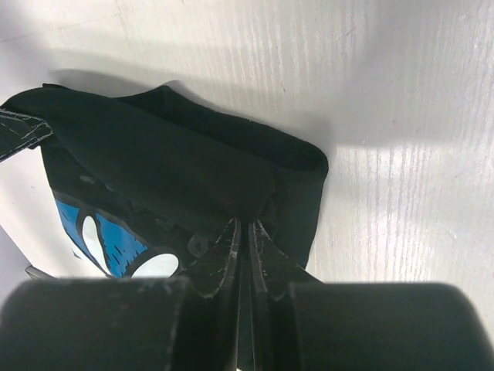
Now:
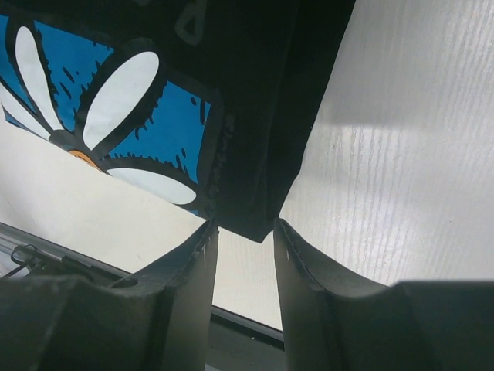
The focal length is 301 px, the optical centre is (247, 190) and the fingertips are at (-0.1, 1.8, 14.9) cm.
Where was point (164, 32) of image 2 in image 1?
[180, 247]
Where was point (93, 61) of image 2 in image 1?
[134, 250]
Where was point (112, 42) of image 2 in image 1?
[146, 244]
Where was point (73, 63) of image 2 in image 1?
[121, 244]
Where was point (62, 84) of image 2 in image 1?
[113, 255]
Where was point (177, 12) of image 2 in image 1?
[188, 239]
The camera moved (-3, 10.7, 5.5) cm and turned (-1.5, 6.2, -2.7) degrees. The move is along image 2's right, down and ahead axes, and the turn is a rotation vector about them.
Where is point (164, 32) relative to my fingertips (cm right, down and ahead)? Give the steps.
Match in image 1: (180, 247)
Lens distortion: small
Corrected for the turn = (180, 247) rotated by (1.5, -6.2, 2.7) degrees = (143, 236)
Shift in y = 236 − 32 = 204 px
Pixels from centre = 236 − 190 = 46 px
Depth = (focal length × move down − pixels from centre × move ahead) / shift = (301 × 10.7 − 46 × 5.5) / 204 = (3220.7 − 253) / 204 = 2967.7 / 204 = 14.5 cm
Right of the camera = (x − centre x) × depth / focal length = (164 − 247) × 14.5 / 301 = -4.0 cm
Down from the camera = (y − centre y) × depth / focal length = (32 − 190) × 14.5 / 301 = -7.6 cm
From the fingertips = (right, down, depth) − fingertips = (-4.0, -7.6, 14.5) − (-0.1, 1.8, 14.9) = (-3.9, -9.4, -0.4) cm
Between the fingers? no
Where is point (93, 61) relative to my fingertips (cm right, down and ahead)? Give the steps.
Match in image 1: (134, 250)
Lens distortion: small
Corrected for the turn = (134, 250) rotated by (1.5, -6.2, 2.7) degrees = (93, 238)
Shift in y = 238 − 61 = 177 px
Pixels from centre = 238 − 190 = 48 px
Depth = (focal length × move down − pixels from centre × move ahead) / shift = (301 × 10.7 − 48 × 5.5) / 177 = (3220.7 − 264) / 177 = 2956.7 / 177 = 16.7 cm
Right of the camera = (x − centre x) × depth / focal length = (93 − 247) × 16.7 / 301 = -8.5 cm
Down from the camera = (y − centre y) × depth / focal length = (61 − 190) × 16.7 / 301 = -7.2 cm
From the fingertips = (right, down, depth) − fingertips = (-8.5, -7.2, 16.7) − (-0.1, 1.8, 14.9) = (-8.4, -9.0, 1.8) cm
Between the fingers? no
